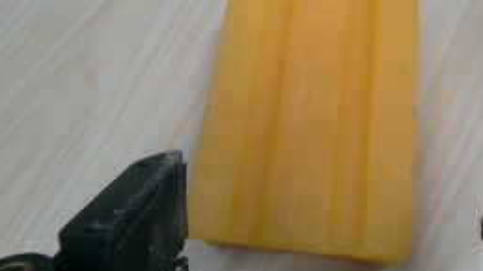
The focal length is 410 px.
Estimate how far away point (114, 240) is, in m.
0.064
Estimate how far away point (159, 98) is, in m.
0.177
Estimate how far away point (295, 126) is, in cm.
13.3
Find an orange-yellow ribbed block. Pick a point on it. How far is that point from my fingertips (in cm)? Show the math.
Where the fingertips would meet: at (334, 176), depth ≈ 11.4 cm
Orange-yellow ribbed block: at (304, 180), depth ≈ 12.7 cm
Ahead = object depth − fingertip depth = 12.7 − 11.4 = 1.3 cm
Right of the fingertips ≈ -0.8 cm
Down from the fingertips ≈ 0.2 cm
Straight-line distance = √(ahead² + right² + down²) = √(1.3² + (-0.8)² + 0.2²) = 1.5 cm
